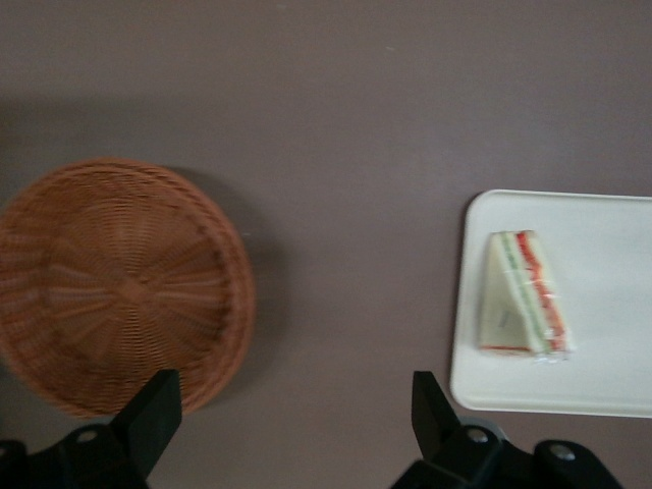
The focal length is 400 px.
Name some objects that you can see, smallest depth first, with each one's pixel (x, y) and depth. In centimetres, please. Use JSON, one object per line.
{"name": "wrapped sandwich", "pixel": [537, 306], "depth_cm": 39.4}
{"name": "brown wicker basket", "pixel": [114, 273], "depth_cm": 45.4}
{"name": "white rectangular tray", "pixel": [598, 249], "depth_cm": 45.8}

